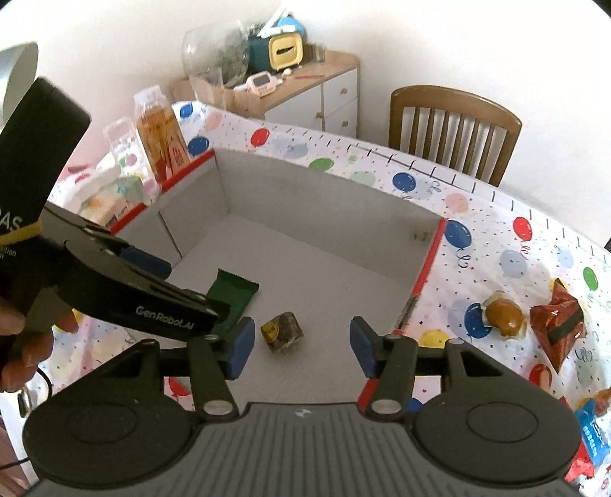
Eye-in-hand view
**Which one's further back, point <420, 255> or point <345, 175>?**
point <345, 175>

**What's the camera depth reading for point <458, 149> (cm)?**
80.0

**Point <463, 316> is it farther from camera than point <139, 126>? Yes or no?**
no

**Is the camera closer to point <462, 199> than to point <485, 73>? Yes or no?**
yes

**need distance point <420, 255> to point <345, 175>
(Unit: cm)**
21.8

